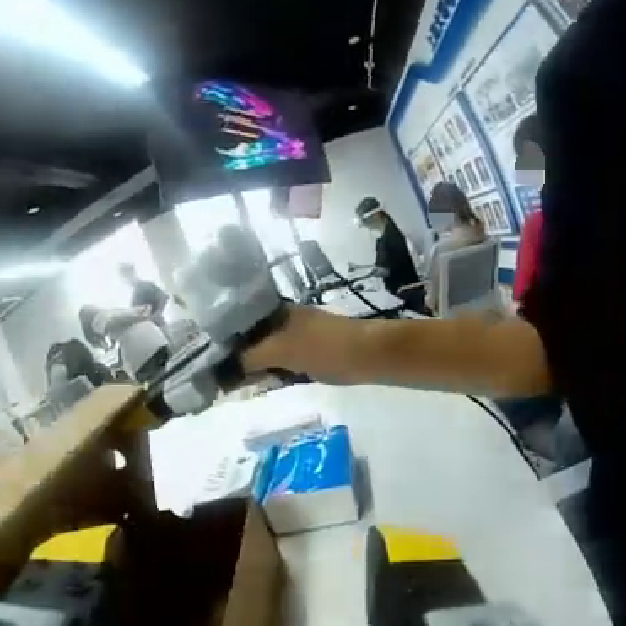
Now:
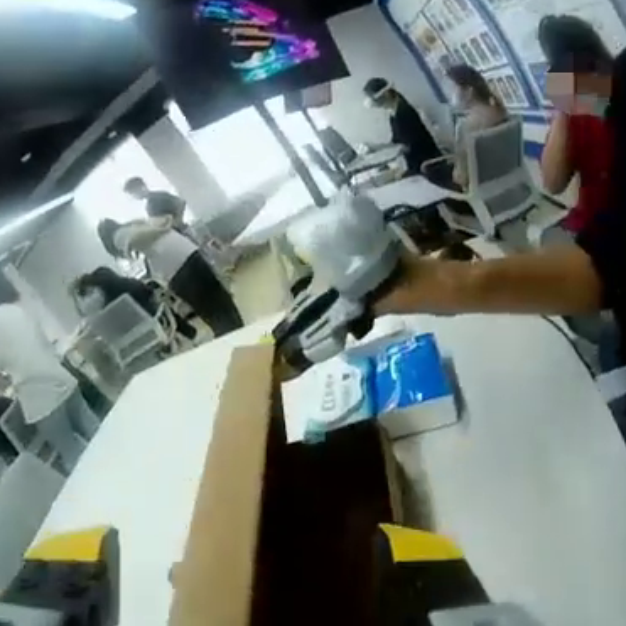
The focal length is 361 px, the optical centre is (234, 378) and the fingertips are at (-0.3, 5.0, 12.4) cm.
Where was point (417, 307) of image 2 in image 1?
[303, 364]
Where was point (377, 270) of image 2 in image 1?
[248, 308]
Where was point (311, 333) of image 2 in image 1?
[176, 377]
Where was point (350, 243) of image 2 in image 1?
[217, 273]
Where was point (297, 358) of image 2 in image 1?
[158, 404]
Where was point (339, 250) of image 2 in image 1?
[206, 280]
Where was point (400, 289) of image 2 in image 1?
[278, 335]
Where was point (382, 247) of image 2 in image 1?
[257, 282]
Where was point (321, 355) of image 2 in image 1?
[182, 402]
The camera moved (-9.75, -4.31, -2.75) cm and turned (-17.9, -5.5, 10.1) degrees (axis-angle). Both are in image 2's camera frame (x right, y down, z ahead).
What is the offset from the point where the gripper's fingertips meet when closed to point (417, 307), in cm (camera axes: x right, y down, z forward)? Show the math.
Same point in image 1: (303, 364)
Lens distortion: too large to triangulate
Depth ~ 28.1 cm
Right of the camera ~ 15.9 cm
Down from the camera ~ -6.1 cm
Offset = (right, down, depth) - fingertips = (15.9, -6.1, 28.1) - (-0.3, 5.0, 12.4) = (16.2, -11.1, 15.7) cm
Between the fingers? no
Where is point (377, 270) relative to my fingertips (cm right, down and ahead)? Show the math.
Same point in image 1: (248, 308)
Lens distortion: too large to triangulate
Depth ~ 26.2 cm
Right of the camera ~ 11.3 cm
Down from the camera ~ -8.6 cm
Offset = (right, down, depth) - fingertips = (11.3, -8.6, 26.2) - (-0.3, 5.0, 12.4) = (11.6, -13.6, 13.8) cm
Between the fingers? no
